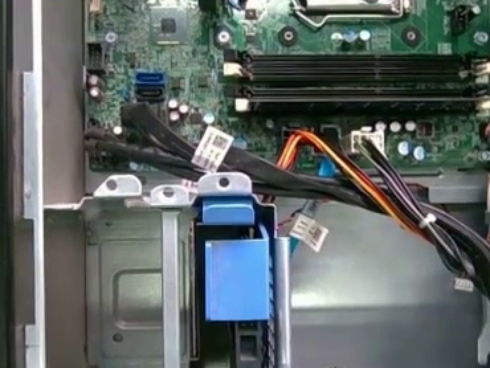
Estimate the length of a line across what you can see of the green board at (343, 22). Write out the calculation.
Physical span ≈ 24.3 cm
Opposite edges: (88, 22), (489, 22)
Apparent span = 489 - 88 = 401 px
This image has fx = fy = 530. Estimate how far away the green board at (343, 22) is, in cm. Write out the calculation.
Distance = focal length · physical span / apparent span = 530 · 24.3 / 401 = 32.1 cm
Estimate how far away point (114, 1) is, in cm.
30.9
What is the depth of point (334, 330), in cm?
32.8
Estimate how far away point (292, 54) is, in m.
0.305
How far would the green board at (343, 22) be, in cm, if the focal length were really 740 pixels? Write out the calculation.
Distance = focal length · physical span / apparent span = 740 · 24.3 / 401 = 44.8 cm
